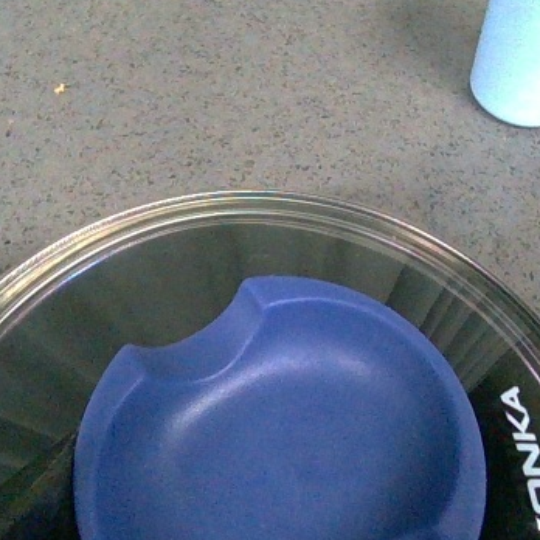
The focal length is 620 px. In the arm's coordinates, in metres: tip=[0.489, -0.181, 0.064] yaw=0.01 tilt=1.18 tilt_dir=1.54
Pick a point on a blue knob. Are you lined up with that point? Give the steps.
Blue knob: at (280, 477)
Where the gripper would land if lowered vertically: (348, 445)
Error right in the picture ≈ -0.011 m
Error up in the picture ≈ -0.007 m
Picture right, in the arm's axes = (cos(yaw), sin(yaw)) = (cos(0.01), sin(0.01)) = (1.000, 0.010)
Picture up, in the arm's axes = (-sin(yaw), cos(yaw)) = (-0.010, 1.000)
Move = error right × picture right + error up × picture up = -0.011 × (1.000, 0.010) + (-0.007) × (-0.010, 1.000) = (-0.011, -0.007) m
New position = tip + move = (0.489, -0.181) + (-0.011, -0.007) = (0.478, -0.188) m
Distance to move = √((-0.011)² + (-0.007)²) = 0.013 m
Lined up (within 0.02 m)? 0.013 < 0.02, so yes
